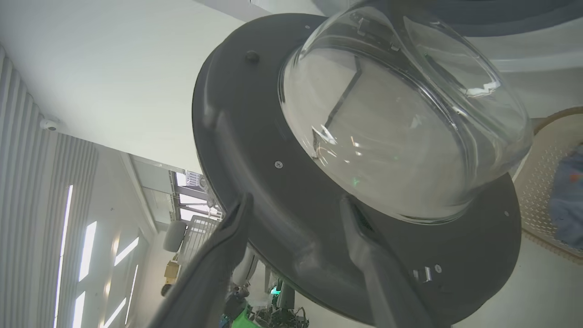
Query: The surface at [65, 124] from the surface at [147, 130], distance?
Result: 46.4 cm
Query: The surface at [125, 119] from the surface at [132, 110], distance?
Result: 8.9 cm
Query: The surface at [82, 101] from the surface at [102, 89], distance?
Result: 15.6 cm
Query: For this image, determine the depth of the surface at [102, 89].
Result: 97.2 cm
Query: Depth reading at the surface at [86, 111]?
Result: 106.7 cm
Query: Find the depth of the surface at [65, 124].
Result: 115.4 cm
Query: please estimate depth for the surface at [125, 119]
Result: 109.9 cm
